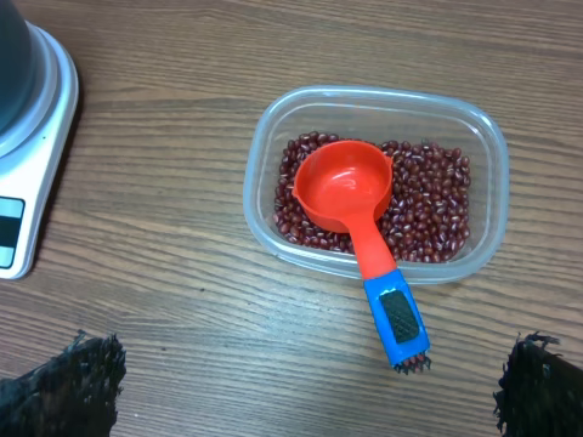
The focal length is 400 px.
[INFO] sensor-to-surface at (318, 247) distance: 267 mm
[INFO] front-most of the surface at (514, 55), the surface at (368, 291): the surface at (368, 291)
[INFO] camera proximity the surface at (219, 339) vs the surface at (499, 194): the surface at (499, 194)
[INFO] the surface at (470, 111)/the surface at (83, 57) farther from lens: the surface at (83, 57)
